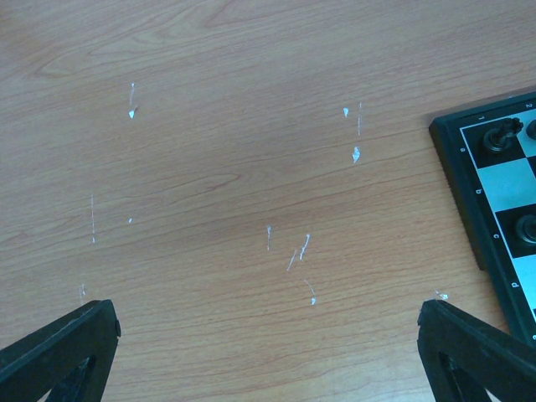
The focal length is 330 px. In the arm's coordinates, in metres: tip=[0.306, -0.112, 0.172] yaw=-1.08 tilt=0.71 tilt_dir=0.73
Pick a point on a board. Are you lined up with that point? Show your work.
Board: at (484, 144)
Where the gripper would land, going straight down: (310, 299)
Gap right in the image ~ 0.126 m
Gap up in the image ~ 0.105 m
Image right, in the arm's axes = (cos(yaw), sin(yaw)) = (cos(-1.08), sin(-1.08)) = (0.471, -0.882)
Image up, in the arm's axes = (-sin(yaw), cos(yaw)) = (0.882, 0.471)
Move = gap right * image right + gap up * image up = 0.126 * (0.471, -0.882) + 0.105 * (0.882, 0.471) = (0.152, -0.062) m
Goal = tip + move = (0.306, -0.112) + (0.152, -0.062) = (0.458, -0.174) m
Length of the move = sqrt(0.152**2 + (-0.062)**2) = 0.164 m
Lined up (within 0.02 m)? 0.164 >= 0.02, so no
